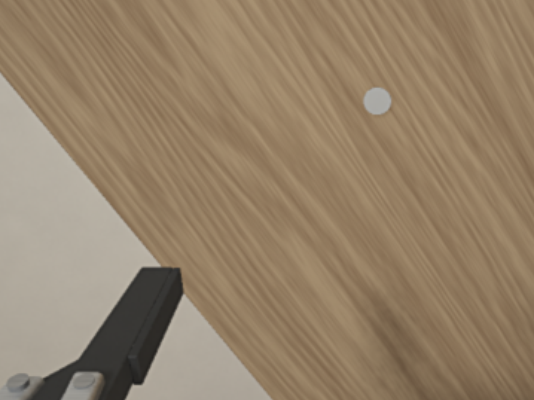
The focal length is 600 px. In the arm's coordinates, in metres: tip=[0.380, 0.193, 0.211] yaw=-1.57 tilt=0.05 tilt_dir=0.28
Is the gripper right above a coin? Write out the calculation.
Coin: pixel (377, 100)
Going straight down, the gripper lands at: (365, 93)
Offset right in the image ≈ 0.008 m
Offset up in the image ≈ -0.005 m
Image right, in the arm's axes = (cos(yaw), sin(yaw)) = (cos(-1.57), sin(-1.57)) = (0.001, -1.000)
Image up, in the arm's axes = (-sin(yaw), cos(yaw)) = (1.000, 0.001)
Move = offset right · image right + offset up · image up = 0.008 · (0.001, -1.000) + (-0.005) · (1.000, 0.001) = (-0.005, -0.008) m
New position = tip + move = (0.380, 0.193) + (-0.005, -0.008) = (0.375, 0.185) m
Distance to move = √((-0.005)² + (-0.008)²) = 0.009 m
Lined up (within 0.02 m)? 0.009 < 0.02, so yes
